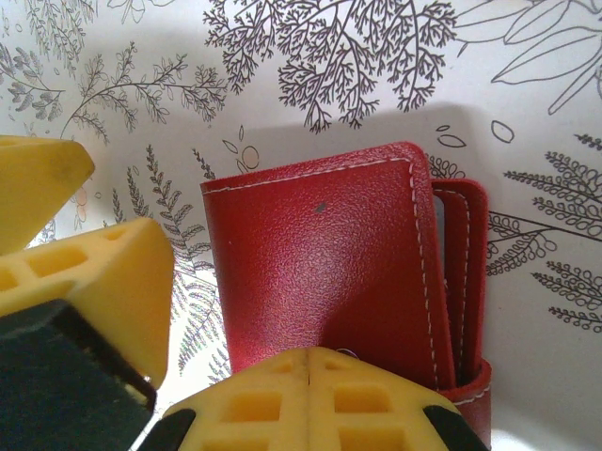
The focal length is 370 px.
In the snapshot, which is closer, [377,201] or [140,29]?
[377,201]

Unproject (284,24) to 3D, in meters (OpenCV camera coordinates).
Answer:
(-0.005, -0.056, 0.102)

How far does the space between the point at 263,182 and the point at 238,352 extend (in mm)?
54

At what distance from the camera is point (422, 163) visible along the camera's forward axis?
0.073 metres

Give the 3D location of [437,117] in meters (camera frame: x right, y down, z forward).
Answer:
(0.030, -0.024, 0.083)

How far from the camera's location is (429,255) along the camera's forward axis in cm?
7.4

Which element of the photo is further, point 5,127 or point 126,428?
point 5,127

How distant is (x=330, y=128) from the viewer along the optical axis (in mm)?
99

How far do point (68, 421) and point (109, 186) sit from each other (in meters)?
0.129

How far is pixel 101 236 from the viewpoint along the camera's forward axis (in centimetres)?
8.5

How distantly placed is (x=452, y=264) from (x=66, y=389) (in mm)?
81

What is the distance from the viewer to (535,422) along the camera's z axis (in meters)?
0.082

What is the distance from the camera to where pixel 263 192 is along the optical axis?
9.2cm

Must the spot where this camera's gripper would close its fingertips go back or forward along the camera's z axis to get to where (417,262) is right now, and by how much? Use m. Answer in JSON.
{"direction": "back", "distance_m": 0.018}

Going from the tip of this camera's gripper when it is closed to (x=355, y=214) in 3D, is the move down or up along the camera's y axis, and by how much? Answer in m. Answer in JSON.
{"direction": "up", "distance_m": 0.038}

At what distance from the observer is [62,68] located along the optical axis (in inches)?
7.08

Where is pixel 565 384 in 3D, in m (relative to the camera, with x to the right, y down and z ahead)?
(0.056, 0.034, 0.077)

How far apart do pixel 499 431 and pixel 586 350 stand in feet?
0.096

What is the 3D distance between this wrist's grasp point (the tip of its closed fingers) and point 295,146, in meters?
0.060

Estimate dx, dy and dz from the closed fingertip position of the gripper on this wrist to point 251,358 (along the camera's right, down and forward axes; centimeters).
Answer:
(-1.7, 0.4, 1.5)

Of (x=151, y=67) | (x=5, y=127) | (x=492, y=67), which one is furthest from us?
(x=5, y=127)

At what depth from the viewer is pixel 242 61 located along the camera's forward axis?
11.3cm

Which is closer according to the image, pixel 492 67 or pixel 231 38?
pixel 492 67

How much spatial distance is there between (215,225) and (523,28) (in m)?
0.085

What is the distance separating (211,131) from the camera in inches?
4.98

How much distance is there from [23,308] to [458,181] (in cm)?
8.7

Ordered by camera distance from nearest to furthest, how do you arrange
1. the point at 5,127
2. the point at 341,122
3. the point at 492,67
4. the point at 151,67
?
the point at 492,67 < the point at 341,122 < the point at 151,67 < the point at 5,127
